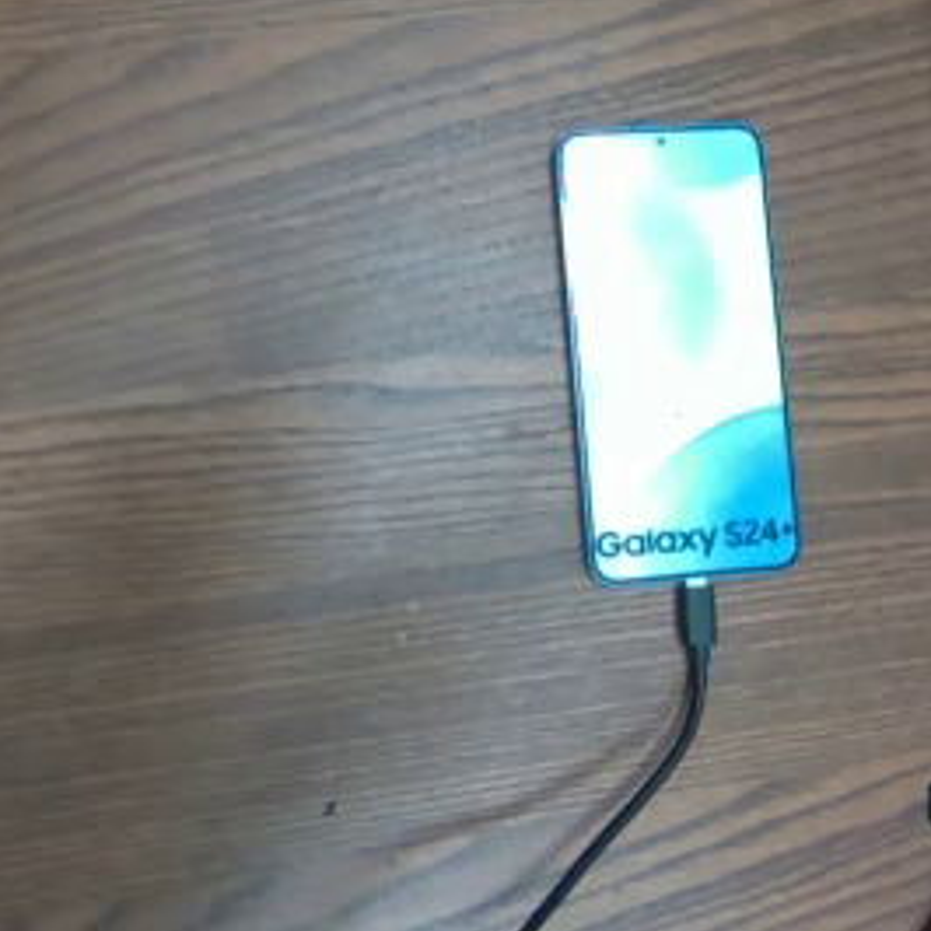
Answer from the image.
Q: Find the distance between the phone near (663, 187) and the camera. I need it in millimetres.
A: The camera is 402 millimetres from the phone near (663, 187).
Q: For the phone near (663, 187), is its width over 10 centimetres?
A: no
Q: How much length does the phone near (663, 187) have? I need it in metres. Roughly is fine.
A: 0.16 metres, roughly.
